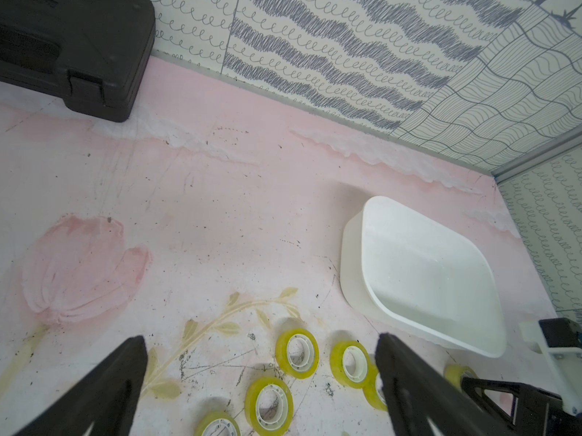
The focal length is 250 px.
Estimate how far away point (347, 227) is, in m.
0.384
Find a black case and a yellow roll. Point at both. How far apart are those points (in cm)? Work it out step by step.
Black case: at (69, 49), depth ≈ 27.9 cm
Yellow roll: at (264, 388), depth ≈ 25.7 cm
Offset in the image plane ≈ 41.0 cm
Depth offset = 27.9 - 25.7 = 2.2 cm
Total distance = sqrt(offset in the image plane^2 + depth offset^2) = sqrt(41.0^2 + 2.2^2) = 41.1 cm
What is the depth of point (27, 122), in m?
0.294
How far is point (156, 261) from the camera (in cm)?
28.2
